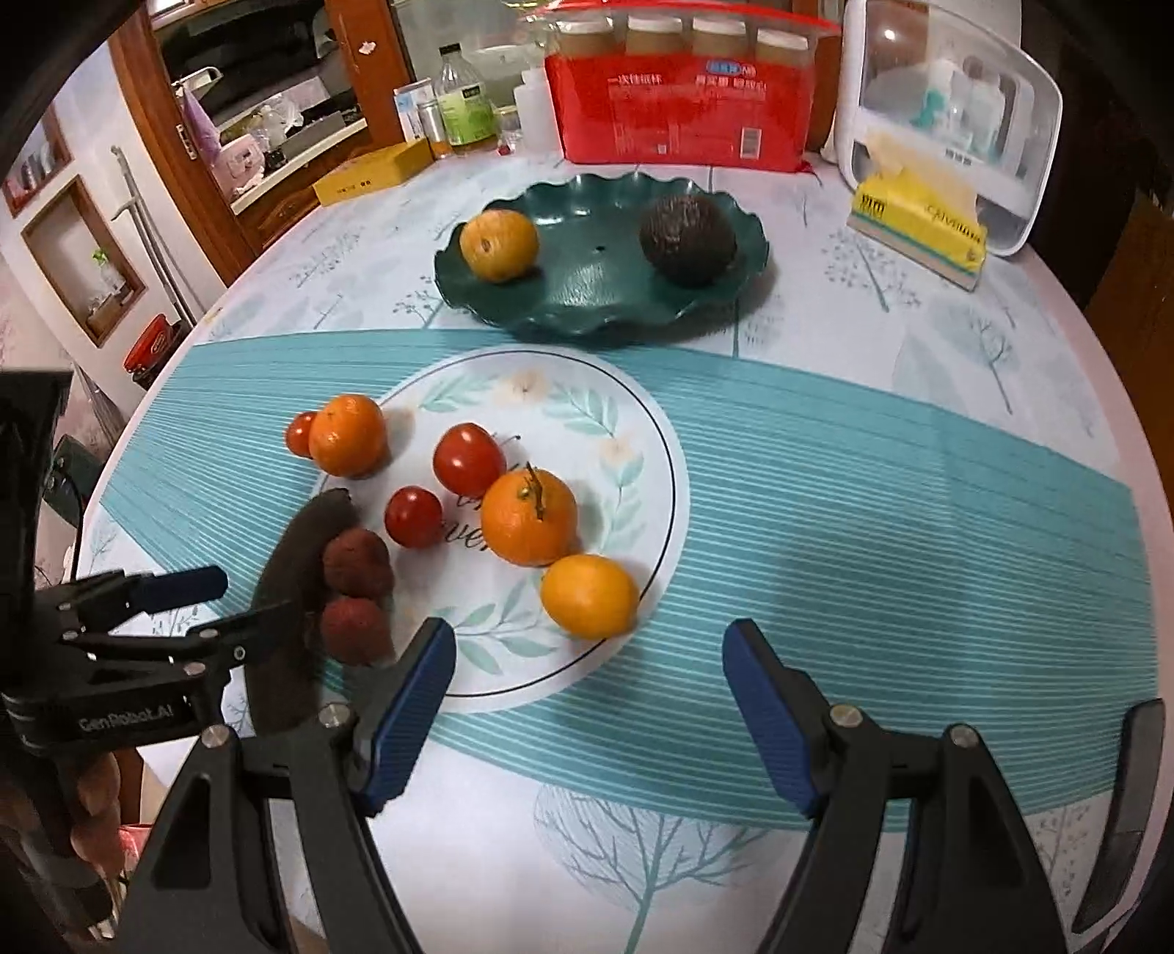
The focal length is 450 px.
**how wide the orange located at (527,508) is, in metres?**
Somewhere near 0.038 m.

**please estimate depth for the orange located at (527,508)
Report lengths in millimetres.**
168 mm or so.

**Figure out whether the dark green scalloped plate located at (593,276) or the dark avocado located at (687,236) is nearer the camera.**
The dark avocado, by the look of it.

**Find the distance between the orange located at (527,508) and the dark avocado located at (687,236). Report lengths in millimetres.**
The distance is about 189 mm.

